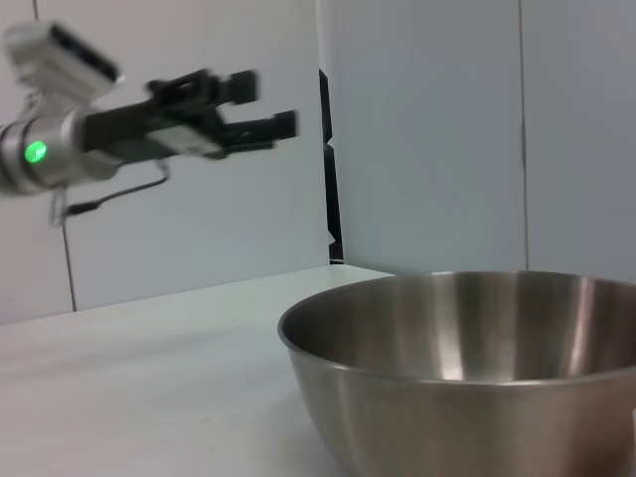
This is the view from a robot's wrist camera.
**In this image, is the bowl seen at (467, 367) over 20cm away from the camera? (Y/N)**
Y

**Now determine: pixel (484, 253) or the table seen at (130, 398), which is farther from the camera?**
pixel (484, 253)

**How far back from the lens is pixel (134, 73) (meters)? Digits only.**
0.813

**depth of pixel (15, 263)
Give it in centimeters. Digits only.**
77.0

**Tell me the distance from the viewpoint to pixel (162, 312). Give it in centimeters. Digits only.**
77.2

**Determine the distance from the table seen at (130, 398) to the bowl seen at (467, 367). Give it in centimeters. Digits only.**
26.8

